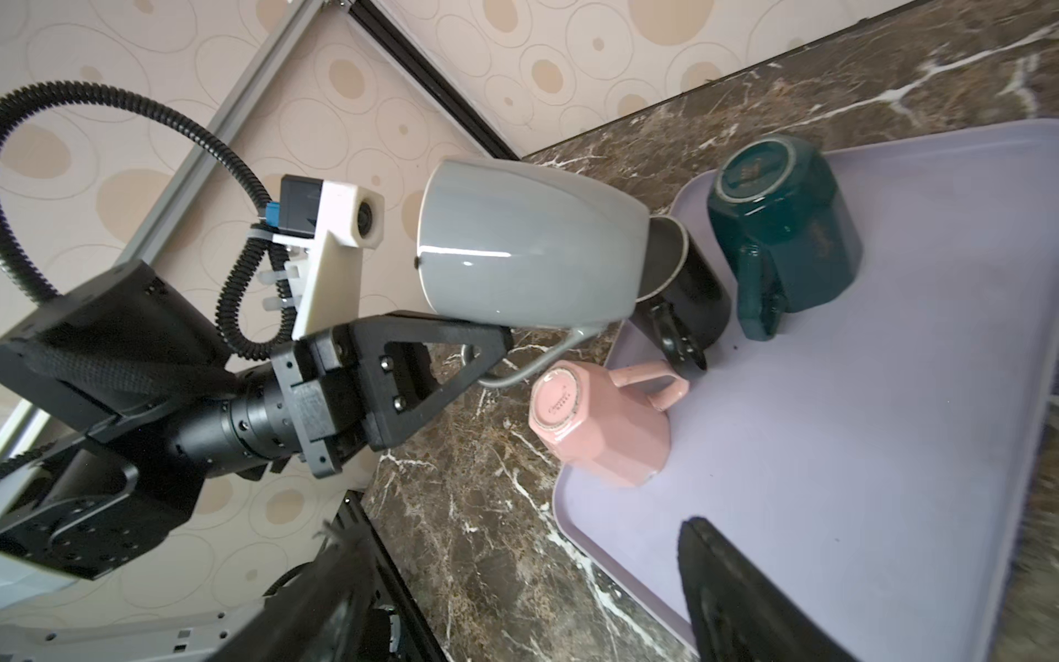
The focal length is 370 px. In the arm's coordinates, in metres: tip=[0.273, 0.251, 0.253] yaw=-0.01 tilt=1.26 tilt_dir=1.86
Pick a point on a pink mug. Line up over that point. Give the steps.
Pink mug: pixel (601, 423)
Spot straight below the gripper: (783, 597)
Gap right in the picture ≈ -0.056 m
Gap up in the picture ≈ 0.095 m
Picture right, in the arm's axes = (cos(yaw), sin(yaw)) = (cos(-0.01), sin(-0.01)) = (1.000, -0.010)
Picture up, in the arm's axes = (-sin(yaw), cos(yaw)) = (0.010, 1.000)
Move = gap right · picture right + gap up · picture up = -0.056 · (1.000, -0.010) + 0.095 · (0.010, 1.000) = (-0.055, 0.096) m
New position = tip + move = (0.273, 0.251) + (-0.055, 0.096) = (0.218, 0.347) m
Length of the move = √((-0.055)² + 0.096²) = 0.111 m
Lined up before moving (within 0.02 m)? 0.111 ≥ 0.02, so no
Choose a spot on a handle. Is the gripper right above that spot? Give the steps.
Handle: pixel (648, 370)
Spot straight below the gripper: (783, 597)
Gap right in the picture ≈ -0.023 m
Gap up in the picture ≈ 0.135 m
Picture right, in the arm's axes = (cos(yaw), sin(yaw)) = (cos(-0.01), sin(-0.01)) = (1.000, -0.010)
Picture up, in the arm's axes = (-sin(yaw), cos(yaw)) = (0.010, 1.000)
Move = gap right · picture right + gap up · picture up = -0.023 · (1.000, -0.010) + 0.135 · (0.010, 1.000) = (-0.022, 0.135) m
New position = tip + move = (0.273, 0.251) + (-0.022, 0.135) = (0.251, 0.386) m
Length of the move = √((-0.022)² + 0.135²) = 0.137 m
Lined up (within 0.02 m)? 0.137 ≥ 0.02, so no
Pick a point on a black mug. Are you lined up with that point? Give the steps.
Black mug: pixel (682, 313)
Spot straight below the gripper: (783, 597)
Gap right in the picture ≈ 0.012 m (measured parallel to the ground, though from here the point appears left of the landing spot)
Gap up in the picture ≈ 0.168 m
Picture right, in the arm's axes = (cos(yaw), sin(yaw)) = (cos(-0.01), sin(-0.01)) = (1.000, -0.010)
Picture up, in the arm's axes = (-sin(yaw), cos(yaw)) = (0.010, 1.000)
Move = gap right · picture right + gap up · picture up = 0.012 · (1.000, -0.010) + 0.168 · (0.010, 1.000) = (0.014, 0.168) m
New position = tip + move = (0.273, 0.251) + (0.014, 0.168) = (0.287, 0.419) m
Length of the move = √(0.014² + 0.168²) = 0.169 m
Lined up (within 0.02 m)? 0.169 ≥ 0.02, so no
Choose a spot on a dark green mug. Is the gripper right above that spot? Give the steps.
Dark green mug: pixel (785, 230)
Spot straight below the gripper: (783, 597)
Gap right in the picture ≈ 0.093 m
Gap up in the picture ≈ 0.172 m
Picture right, in the arm's axes = (cos(yaw), sin(yaw)) = (cos(-0.01), sin(-0.01)) = (1.000, -0.010)
Picture up, in the arm's axes = (-sin(yaw), cos(yaw)) = (0.010, 1.000)
Move = gap right · picture right + gap up · picture up = 0.093 · (1.000, -0.010) + 0.172 · (0.010, 1.000) = (0.095, 0.171) m
New position = tip + move = (0.273, 0.251) + (0.095, 0.171) = (0.368, 0.422) m
Length of the move = √(0.095² + 0.171²) = 0.196 m
Lined up (within 0.02 m)? 0.196 ≥ 0.02, so no
